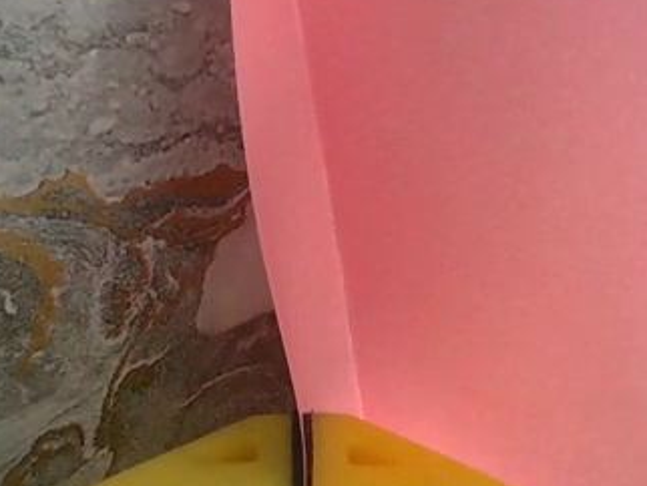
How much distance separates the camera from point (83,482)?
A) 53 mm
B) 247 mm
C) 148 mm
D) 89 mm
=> D
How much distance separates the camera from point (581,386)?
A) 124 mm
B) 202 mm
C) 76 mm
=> A
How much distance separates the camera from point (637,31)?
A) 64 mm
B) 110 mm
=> B
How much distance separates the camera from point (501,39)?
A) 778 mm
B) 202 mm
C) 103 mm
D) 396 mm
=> C
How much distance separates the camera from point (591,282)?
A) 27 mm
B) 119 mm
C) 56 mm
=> B
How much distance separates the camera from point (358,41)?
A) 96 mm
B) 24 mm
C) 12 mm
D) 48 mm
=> A
